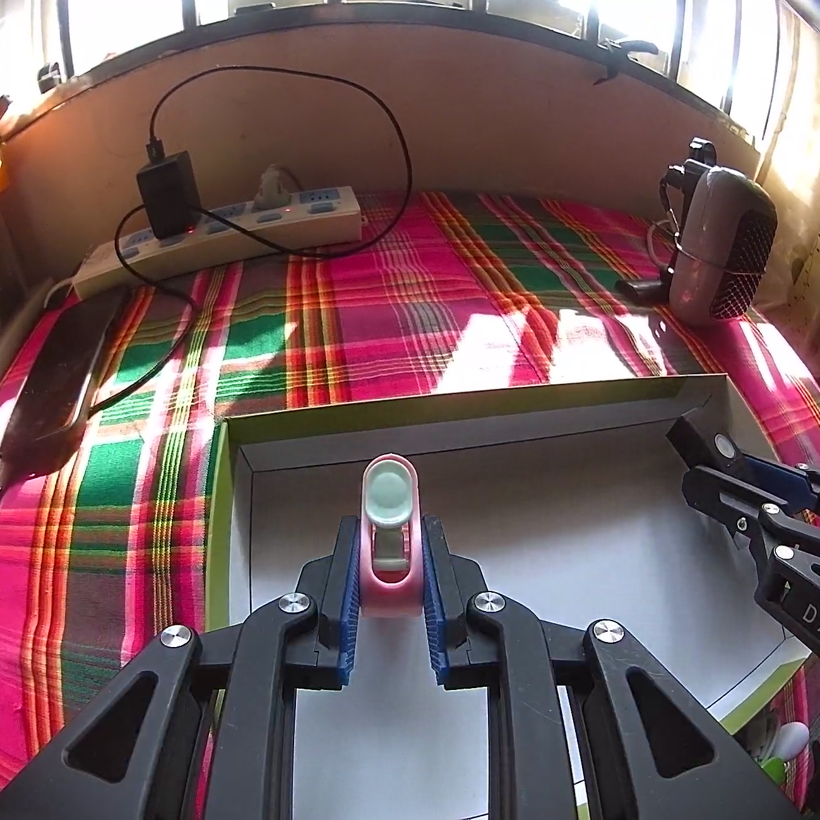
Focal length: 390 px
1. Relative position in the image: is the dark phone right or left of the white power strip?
left
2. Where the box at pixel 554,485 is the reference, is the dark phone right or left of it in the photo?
left
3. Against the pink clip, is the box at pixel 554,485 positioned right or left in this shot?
right
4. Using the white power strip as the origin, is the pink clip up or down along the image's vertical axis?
down
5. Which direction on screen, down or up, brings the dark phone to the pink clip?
down
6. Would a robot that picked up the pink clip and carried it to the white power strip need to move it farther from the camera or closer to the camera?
farther
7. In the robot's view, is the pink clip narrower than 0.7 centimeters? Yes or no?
no
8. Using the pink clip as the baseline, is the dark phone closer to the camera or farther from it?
farther
